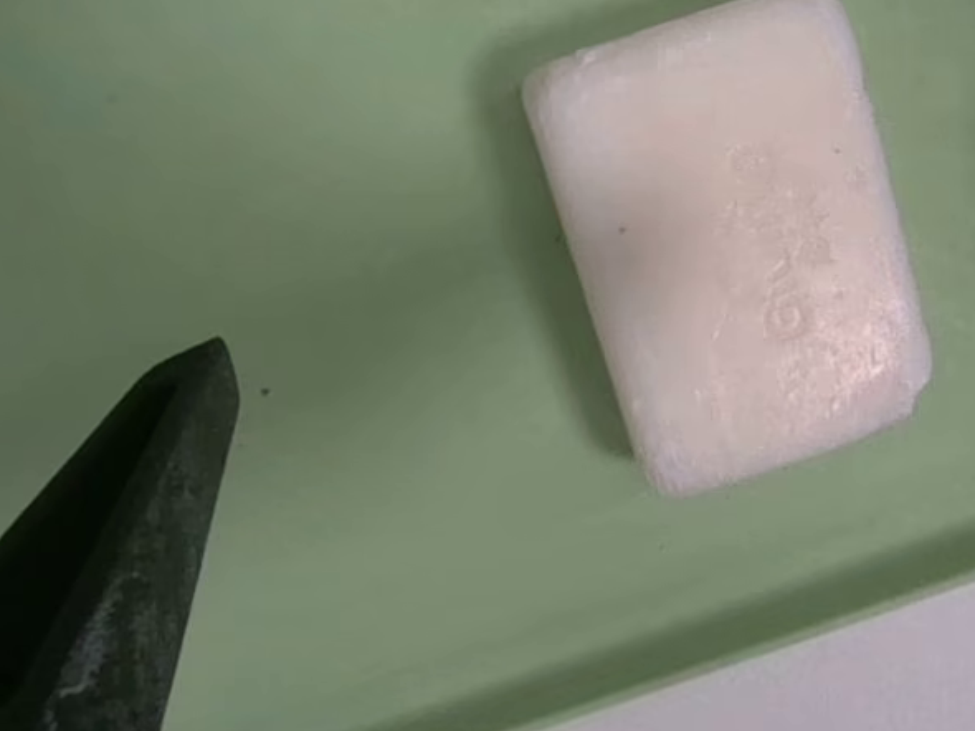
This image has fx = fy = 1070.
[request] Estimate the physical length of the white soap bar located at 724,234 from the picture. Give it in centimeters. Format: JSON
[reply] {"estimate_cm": 8.4}
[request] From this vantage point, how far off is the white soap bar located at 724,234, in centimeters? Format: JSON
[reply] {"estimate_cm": 19.4}
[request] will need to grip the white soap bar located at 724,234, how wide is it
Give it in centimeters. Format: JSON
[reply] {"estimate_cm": 5.9}
